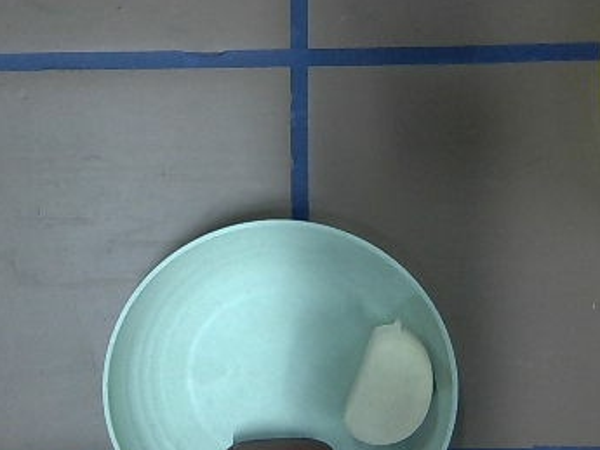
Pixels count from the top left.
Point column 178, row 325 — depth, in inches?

18.6 inches

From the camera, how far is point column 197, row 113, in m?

0.452 meters

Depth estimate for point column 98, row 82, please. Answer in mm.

448 millimeters

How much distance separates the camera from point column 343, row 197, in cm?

46.2 centimeters

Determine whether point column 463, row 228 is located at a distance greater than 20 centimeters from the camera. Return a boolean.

True

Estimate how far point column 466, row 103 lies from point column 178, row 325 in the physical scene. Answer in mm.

209 millimeters

